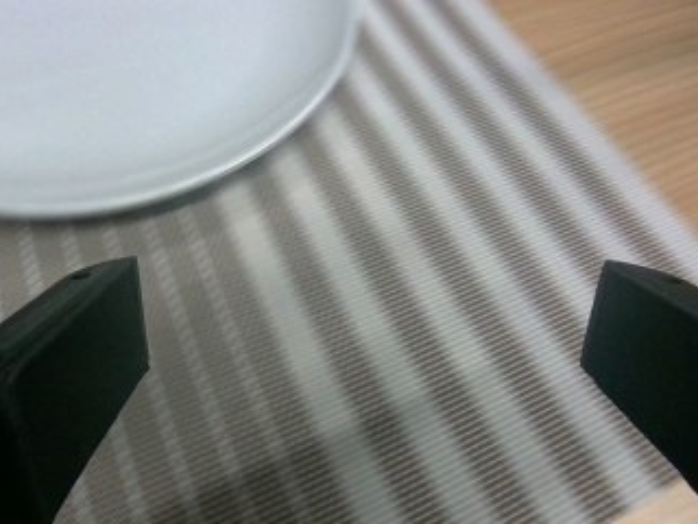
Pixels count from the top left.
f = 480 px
I need to know which of the plate at column 77, row 97 and pixel column 360, row 435 is farther from the camera. plate at column 77, row 97
From where the camera is, is pixel column 437, row 219 the more distant one compared to pixel column 404, row 498? Yes or no? yes
what's the real distance pixel column 437, row 219 to the plate at column 77, row 97
(in meters) Digits only. 0.144
